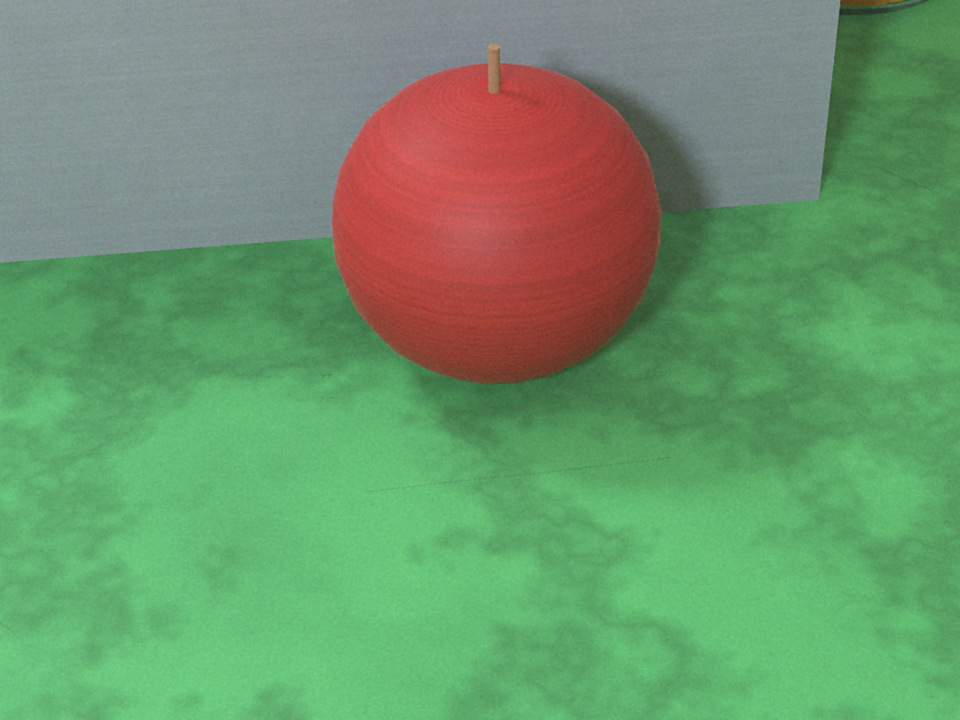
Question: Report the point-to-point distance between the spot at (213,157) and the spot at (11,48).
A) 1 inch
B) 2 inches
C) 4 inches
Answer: B

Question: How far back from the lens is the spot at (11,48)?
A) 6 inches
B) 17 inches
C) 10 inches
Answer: B

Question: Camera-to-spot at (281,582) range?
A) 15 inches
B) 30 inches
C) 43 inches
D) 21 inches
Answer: A

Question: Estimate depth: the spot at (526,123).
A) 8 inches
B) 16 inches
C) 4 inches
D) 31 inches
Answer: B

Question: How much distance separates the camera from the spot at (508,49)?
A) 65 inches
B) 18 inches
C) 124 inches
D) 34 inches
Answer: B

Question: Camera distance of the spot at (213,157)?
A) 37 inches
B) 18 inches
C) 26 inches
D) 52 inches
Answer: B

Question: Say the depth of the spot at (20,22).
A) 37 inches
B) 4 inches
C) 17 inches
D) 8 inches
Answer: C

